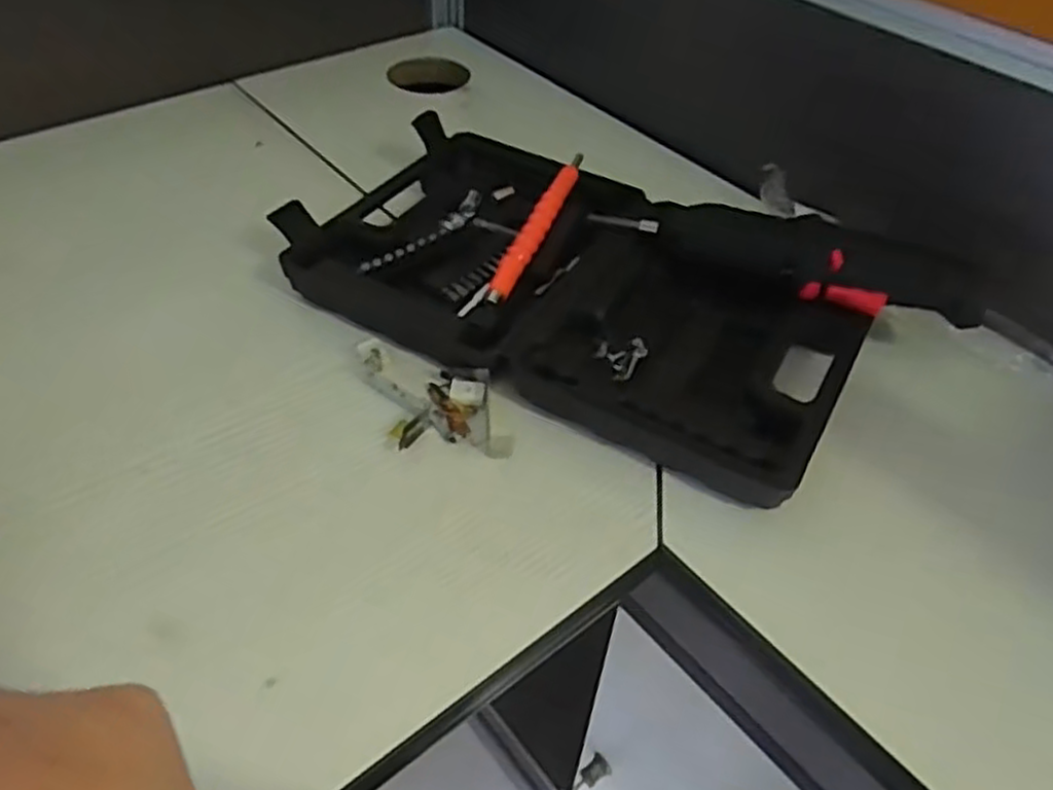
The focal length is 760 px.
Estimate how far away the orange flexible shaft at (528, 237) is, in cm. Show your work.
Opposite edges: (582, 155), (489, 301)
Actual span: about 11.9 cm
Span in pixels = sqrt((582 - 489)^2 + (301 - 155)^2) = 173 px
Distance = focal length * actual span / span in pixels = 760 * 11.9 / 173 = 52.3 cm
